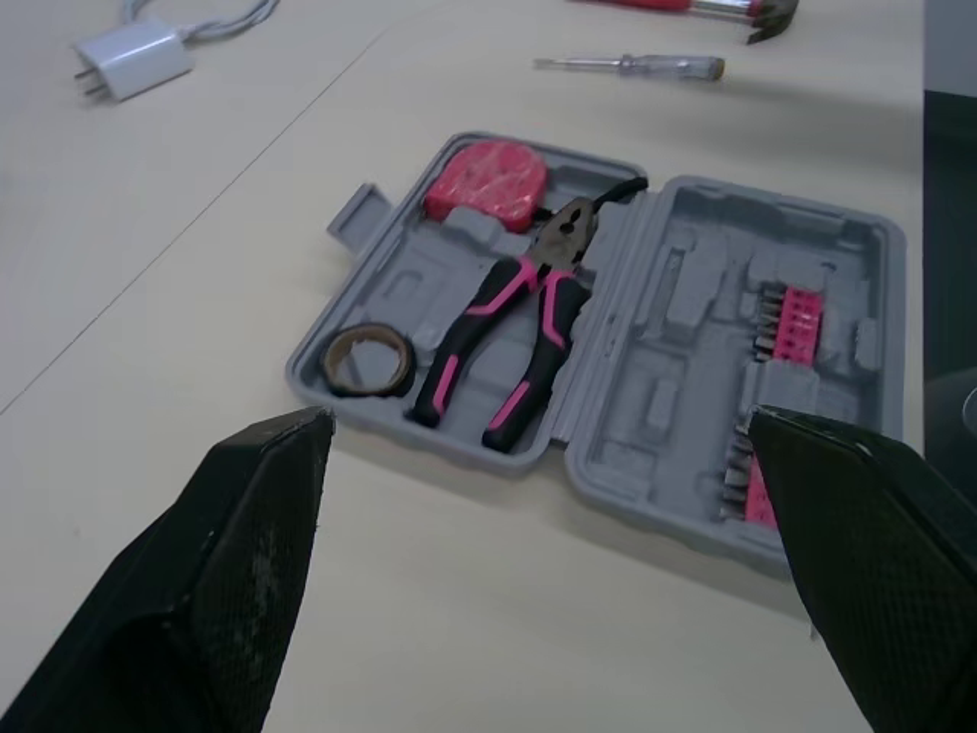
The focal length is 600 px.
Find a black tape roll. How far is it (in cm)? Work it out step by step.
Pixel: (341, 342)
Endpoints: (319, 359), (415, 359)
Span in the image = 415 − 319 = 96 px
Real span ≈ 4.3 cm
Distance from the camera = focal length × real span / span in the image = 600 × 4.3 / 96 = 26.9 cm
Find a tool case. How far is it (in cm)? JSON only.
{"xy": [660, 377], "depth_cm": 25.9}
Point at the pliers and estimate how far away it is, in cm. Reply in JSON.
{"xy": [547, 268], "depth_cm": 29.4}
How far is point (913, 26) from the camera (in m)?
0.453
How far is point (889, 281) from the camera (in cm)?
27.3
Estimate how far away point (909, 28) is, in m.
0.452
